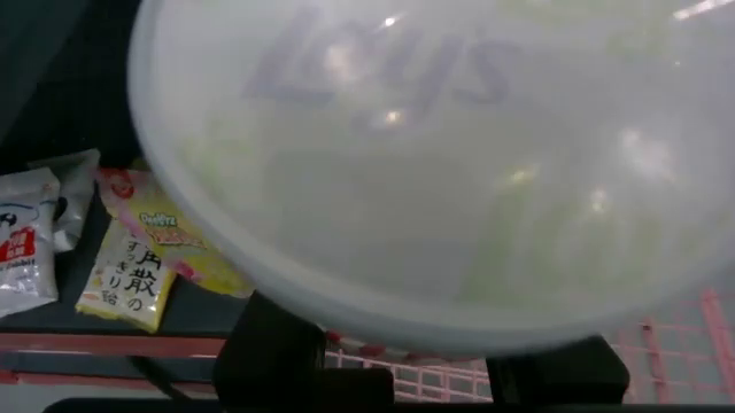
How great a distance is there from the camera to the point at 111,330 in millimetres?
509

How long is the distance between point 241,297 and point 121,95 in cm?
32.9

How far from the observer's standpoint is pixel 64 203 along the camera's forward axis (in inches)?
22.84

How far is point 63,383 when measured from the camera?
0.905 m

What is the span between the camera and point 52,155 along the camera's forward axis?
2.112ft

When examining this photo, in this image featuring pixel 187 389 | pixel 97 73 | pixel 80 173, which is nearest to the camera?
pixel 97 73

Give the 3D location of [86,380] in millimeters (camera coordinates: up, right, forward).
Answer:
(-408, -664, 901)

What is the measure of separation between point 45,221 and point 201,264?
0.305m

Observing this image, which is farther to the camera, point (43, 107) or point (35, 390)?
point (35, 390)

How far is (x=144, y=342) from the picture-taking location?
0.507 m

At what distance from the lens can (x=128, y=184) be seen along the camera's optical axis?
0.383 m

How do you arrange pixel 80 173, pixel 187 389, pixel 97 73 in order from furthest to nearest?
pixel 187 389, pixel 80 173, pixel 97 73

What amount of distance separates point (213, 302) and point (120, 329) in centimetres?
13.3

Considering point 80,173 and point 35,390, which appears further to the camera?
point 35,390

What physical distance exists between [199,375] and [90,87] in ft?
2.229

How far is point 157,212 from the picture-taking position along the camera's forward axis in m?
0.384

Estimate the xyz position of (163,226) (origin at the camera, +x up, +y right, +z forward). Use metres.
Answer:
(-0.018, -0.210, 0.393)

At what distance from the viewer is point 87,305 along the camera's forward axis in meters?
0.510

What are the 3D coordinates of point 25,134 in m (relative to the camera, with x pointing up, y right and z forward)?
(0.122, -0.543, 0.601)

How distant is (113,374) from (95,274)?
52.8 centimetres

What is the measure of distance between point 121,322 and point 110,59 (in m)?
0.347

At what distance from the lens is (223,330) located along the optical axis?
1.594ft
